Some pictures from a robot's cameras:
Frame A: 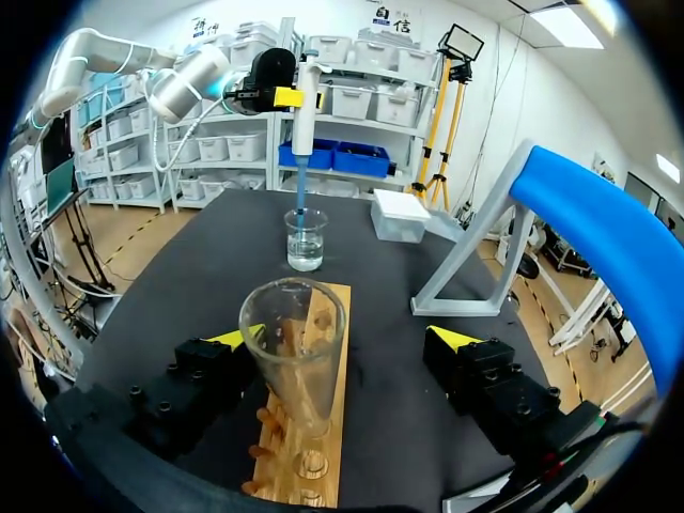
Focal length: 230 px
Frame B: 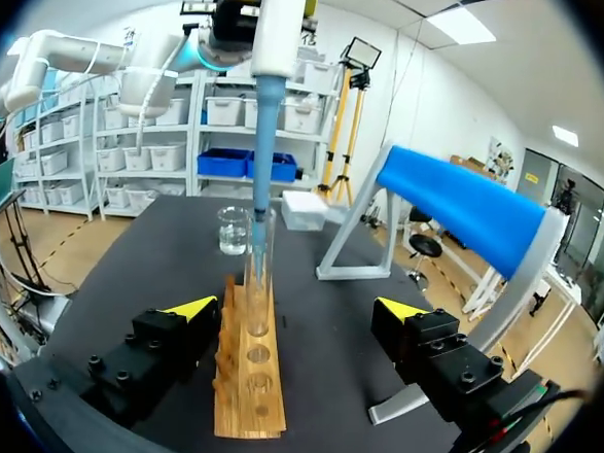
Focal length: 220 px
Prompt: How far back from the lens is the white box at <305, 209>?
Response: 55.6 centimeters

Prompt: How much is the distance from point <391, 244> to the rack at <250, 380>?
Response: 35.6 centimeters

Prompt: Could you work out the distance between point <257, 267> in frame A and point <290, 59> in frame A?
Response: 34.7 centimeters

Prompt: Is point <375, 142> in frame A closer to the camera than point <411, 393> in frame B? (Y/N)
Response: N

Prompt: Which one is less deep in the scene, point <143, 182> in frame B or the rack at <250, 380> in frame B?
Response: the rack at <250, 380> in frame B

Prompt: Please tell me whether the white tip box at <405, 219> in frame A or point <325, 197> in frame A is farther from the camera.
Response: point <325, 197> in frame A

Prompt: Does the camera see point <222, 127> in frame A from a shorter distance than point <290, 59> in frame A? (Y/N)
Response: N

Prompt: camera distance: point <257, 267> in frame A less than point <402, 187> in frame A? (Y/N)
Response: Y

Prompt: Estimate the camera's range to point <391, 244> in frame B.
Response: 40.8 centimeters

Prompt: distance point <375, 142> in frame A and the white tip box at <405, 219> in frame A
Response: 189.5 centimeters

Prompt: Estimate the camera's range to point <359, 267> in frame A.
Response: 38.5 centimeters

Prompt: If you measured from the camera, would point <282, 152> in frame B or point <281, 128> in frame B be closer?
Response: point <281, 128> in frame B

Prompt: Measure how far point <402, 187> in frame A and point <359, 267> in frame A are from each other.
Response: 184.0 centimeters

